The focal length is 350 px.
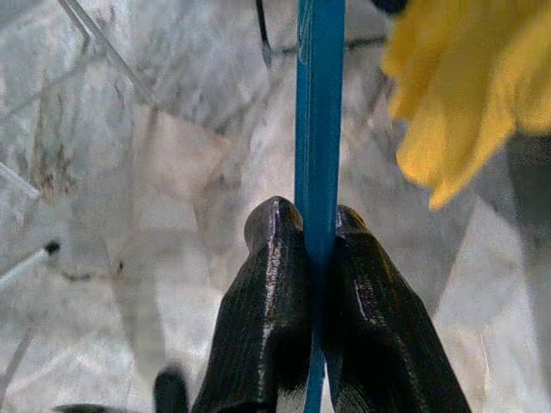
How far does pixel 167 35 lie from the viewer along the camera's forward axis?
3.547 ft

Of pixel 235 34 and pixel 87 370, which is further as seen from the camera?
pixel 235 34

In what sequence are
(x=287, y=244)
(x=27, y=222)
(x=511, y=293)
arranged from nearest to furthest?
(x=287, y=244), (x=511, y=293), (x=27, y=222)

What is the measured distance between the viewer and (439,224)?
773 millimetres

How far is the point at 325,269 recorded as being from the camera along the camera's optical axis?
7.3cm

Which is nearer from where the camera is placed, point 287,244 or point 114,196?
point 287,244

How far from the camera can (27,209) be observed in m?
0.93

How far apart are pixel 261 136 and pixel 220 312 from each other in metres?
0.87

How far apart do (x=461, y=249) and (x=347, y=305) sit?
0.80m

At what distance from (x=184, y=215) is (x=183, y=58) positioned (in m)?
0.49

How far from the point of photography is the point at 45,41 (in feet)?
3.76

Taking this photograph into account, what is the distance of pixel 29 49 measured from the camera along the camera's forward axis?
114.2 cm

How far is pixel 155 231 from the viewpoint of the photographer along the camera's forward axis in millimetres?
861

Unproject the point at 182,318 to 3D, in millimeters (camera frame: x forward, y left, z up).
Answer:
(780, 203, -257)

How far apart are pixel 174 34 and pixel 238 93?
323 millimetres

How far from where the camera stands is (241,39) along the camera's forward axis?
1.03 metres

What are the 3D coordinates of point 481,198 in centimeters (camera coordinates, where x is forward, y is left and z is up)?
(78.3, -46.8, 1.2)

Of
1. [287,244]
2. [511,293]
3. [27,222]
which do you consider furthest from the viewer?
[27,222]

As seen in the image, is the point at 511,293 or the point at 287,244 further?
the point at 511,293

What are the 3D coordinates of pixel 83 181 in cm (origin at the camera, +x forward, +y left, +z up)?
(93.7, 51.3, 6.1)

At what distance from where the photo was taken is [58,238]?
889 mm

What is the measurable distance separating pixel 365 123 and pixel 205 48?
1.744 feet

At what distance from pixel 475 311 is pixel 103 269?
0.84 m
